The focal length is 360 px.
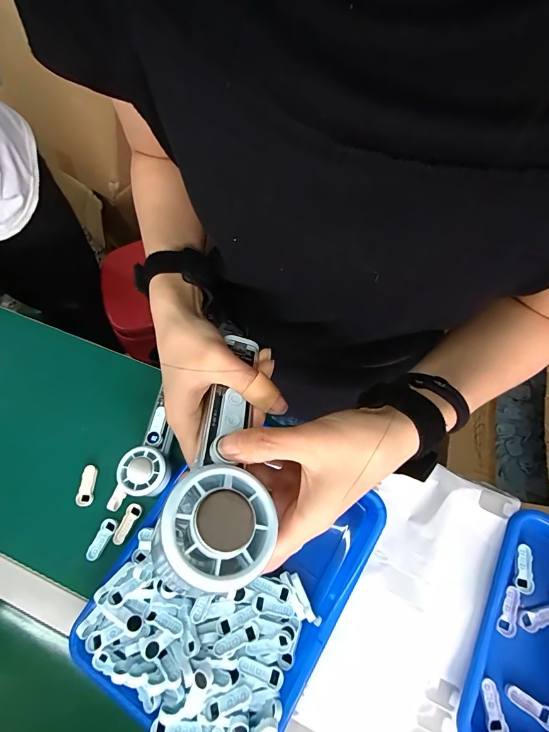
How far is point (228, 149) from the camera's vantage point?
190 millimetres

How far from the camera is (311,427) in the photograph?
0.201 m

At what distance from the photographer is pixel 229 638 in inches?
15.65

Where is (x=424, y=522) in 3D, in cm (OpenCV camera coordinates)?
(18.7, 19.5, 45.2)

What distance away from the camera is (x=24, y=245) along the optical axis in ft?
2.492

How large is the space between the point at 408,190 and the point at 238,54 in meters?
0.090

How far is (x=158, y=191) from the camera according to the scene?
296 millimetres

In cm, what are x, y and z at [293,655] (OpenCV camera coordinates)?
(2.1, 32.1, 40.2)

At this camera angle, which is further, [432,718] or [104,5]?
[432,718]

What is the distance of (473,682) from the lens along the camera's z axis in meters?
0.382

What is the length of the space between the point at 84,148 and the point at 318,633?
47.71 inches

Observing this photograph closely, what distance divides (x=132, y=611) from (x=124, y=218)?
1.129 metres

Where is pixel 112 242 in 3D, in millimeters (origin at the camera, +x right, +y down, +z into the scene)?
(-566, -432, 1265)

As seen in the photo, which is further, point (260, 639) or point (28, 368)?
point (28, 368)

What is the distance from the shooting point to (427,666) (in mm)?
398

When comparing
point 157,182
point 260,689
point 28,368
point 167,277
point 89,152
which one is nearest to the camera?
point 167,277

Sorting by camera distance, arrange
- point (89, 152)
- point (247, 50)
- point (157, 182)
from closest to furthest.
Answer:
point (247, 50)
point (157, 182)
point (89, 152)

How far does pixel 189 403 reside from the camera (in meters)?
0.231

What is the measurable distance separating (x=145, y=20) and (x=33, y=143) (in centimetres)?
77.3

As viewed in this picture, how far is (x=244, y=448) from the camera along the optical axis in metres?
0.197

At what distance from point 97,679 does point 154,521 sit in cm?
16.4

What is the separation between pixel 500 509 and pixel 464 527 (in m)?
0.049

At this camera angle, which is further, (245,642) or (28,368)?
(28,368)
